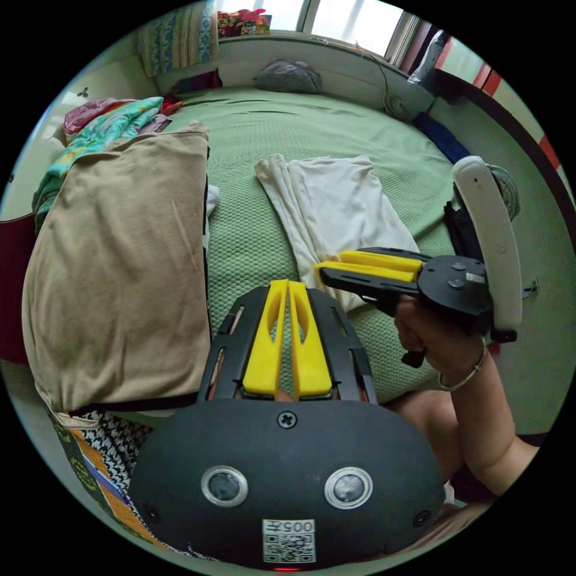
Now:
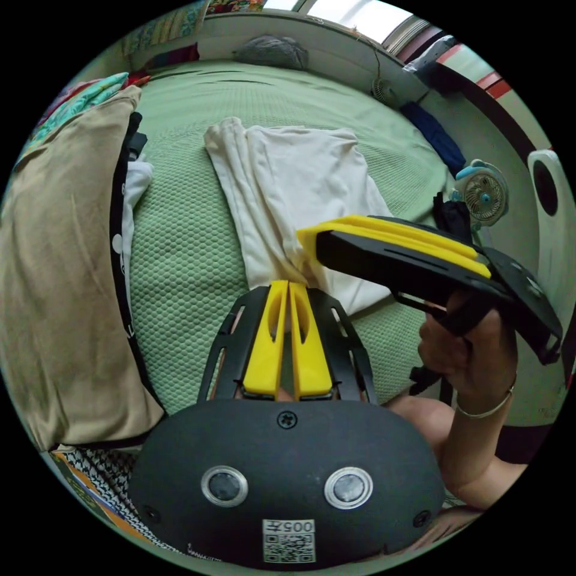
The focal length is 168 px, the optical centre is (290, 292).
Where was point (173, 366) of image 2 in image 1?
hidden
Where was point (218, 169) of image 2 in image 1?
[270, 195]
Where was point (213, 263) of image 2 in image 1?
[272, 261]
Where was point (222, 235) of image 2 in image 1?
[277, 242]
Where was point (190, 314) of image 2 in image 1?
hidden
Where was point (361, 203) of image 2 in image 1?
[378, 217]
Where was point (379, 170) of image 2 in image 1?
[393, 188]
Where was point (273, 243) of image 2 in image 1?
[312, 250]
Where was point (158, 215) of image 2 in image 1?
[227, 226]
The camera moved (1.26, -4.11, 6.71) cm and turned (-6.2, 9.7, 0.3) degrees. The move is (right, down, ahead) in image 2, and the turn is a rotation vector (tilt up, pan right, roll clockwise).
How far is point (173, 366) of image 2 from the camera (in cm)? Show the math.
In image 1: hidden, so can't triangulate
Estimated depth ~ 14.4 cm
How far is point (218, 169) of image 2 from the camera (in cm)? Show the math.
In image 1: (270, 195)
Lens distortion: too large to triangulate
Estimated depth ~ 16.7 cm
